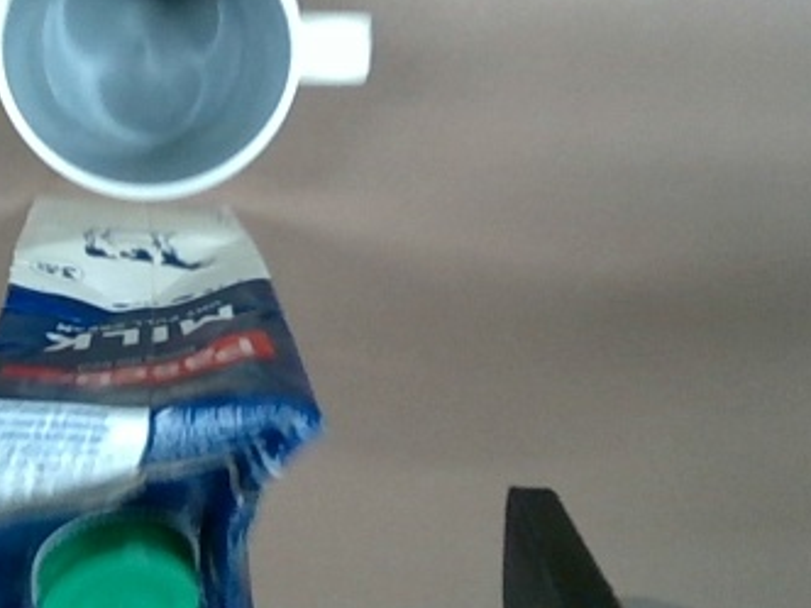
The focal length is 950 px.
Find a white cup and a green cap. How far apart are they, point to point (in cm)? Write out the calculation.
White cup: pixel (150, 40), depth ≈ 33.6 cm
Green cap: pixel (118, 597), depth ≈ 15.4 cm
Difference across the image ≈ 12.2 cm
Depth difference = 33.6 - 15.4 = 18.2 cm
Distance = √(difference across the image² + depth difference²) = √(12.2² + 18.2²) = 21.9 cm
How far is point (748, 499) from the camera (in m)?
0.407
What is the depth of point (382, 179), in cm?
36.0
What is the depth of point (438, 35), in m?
0.354
